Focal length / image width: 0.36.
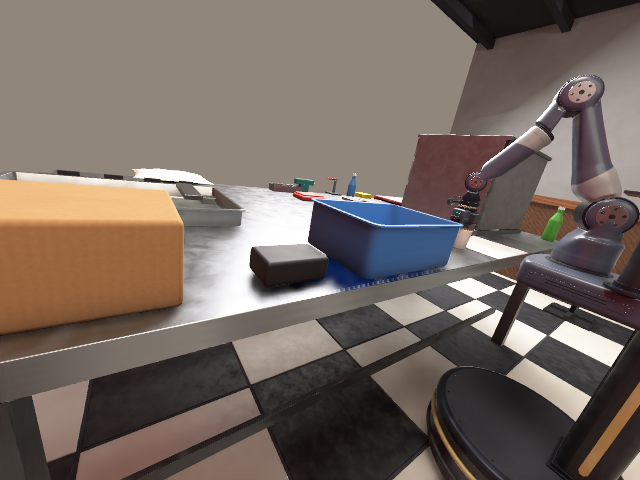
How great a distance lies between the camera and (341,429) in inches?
42.27

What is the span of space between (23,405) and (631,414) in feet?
4.373

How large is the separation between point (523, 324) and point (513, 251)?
1.665 meters

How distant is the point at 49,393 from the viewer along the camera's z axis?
1.012 m

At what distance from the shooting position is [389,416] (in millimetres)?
1169

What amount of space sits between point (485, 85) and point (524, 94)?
0.750m

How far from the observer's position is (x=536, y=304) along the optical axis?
2726 millimetres

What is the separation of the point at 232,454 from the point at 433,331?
154.0 centimetres

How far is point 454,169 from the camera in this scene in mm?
1396

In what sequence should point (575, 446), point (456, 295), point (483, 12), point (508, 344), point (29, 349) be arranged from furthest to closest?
point (483, 12)
point (456, 295)
point (508, 344)
point (575, 446)
point (29, 349)

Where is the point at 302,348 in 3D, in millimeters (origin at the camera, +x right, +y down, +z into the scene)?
(-105, 649, 1493)

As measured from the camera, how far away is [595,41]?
3.646 metres

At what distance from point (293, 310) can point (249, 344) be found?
1188 mm

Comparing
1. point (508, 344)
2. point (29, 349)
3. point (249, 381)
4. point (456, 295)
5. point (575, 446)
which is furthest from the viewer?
point (456, 295)

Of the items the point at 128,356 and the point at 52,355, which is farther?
the point at 128,356

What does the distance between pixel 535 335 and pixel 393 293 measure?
2.320 meters

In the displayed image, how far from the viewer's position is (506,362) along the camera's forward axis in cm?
169.3

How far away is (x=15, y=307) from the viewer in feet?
0.856

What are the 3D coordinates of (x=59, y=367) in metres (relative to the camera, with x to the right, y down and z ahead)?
(-0.278, 0.136, 0.267)

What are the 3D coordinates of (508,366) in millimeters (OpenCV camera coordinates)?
(1252, 840, 1657)

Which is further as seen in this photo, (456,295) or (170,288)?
(456,295)

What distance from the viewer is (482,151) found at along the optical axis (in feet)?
4.195

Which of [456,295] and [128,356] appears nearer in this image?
[128,356]
